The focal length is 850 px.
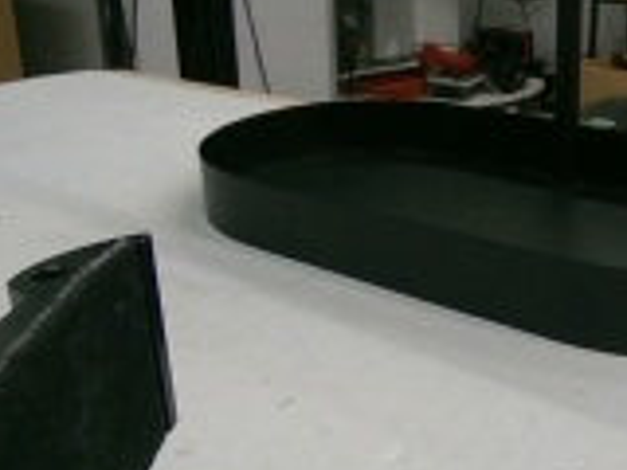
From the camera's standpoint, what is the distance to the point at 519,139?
1.416 feet

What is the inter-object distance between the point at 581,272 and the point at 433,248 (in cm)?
5.8

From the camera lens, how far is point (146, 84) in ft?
2.352

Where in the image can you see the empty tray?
(527, 225)

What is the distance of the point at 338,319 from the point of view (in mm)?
299

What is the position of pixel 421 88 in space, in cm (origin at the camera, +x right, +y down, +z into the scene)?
(41.3, -55.3, 318.6)

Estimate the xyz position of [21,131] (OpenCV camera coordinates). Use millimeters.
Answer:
(-179, -66, 581)

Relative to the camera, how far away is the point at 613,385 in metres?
0.242

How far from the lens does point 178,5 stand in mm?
1570

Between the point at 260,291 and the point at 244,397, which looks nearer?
the point at 244,397

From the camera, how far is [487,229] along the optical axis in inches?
14.47

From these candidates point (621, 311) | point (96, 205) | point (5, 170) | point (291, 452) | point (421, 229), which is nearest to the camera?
point (291, 452)

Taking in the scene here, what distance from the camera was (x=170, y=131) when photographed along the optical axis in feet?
1.853

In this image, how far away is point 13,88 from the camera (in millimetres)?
722

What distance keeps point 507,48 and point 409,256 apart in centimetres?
321.1

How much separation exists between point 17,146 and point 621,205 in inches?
14.04

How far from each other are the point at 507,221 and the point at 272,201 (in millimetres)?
107

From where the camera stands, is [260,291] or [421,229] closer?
[421,229]
